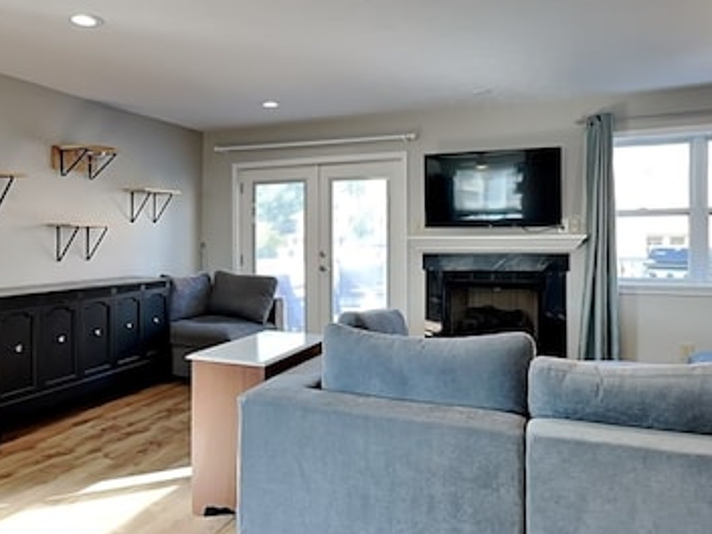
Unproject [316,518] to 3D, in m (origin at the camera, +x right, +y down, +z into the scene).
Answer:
(-0.14, 0.85, 2.07)

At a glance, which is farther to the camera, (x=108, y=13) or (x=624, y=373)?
(x=108, y=13)

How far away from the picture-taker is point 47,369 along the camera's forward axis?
378 centimetres

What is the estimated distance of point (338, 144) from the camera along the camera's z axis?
5.75 metres

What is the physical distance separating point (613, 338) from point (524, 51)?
2.33 metres

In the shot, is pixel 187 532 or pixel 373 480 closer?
pixel 373 480

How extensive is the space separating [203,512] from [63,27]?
2.50 metres

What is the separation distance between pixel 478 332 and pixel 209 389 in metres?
3.32

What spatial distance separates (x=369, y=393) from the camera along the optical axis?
215 cm

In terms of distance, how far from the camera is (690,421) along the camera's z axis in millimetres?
1805

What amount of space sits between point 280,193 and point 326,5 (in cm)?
327

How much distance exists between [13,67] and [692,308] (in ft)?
16.6

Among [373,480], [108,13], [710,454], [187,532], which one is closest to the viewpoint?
[710,454]

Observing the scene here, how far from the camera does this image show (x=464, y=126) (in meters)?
5.43

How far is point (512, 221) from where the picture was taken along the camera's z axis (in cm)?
528

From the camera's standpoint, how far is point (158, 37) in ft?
10.9

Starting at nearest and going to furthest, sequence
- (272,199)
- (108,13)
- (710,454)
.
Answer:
(710,454), (108,13), (272,199)

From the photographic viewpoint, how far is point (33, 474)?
304 cm

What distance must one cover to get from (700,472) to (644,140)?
395 cm

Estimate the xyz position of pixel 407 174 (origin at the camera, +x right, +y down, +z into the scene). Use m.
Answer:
(0.45, -0.82, 5.61)

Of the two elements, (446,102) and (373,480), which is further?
(446,102)

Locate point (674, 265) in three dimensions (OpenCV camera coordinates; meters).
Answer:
(2.46, 0.00, 5.02)

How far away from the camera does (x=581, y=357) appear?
500cm
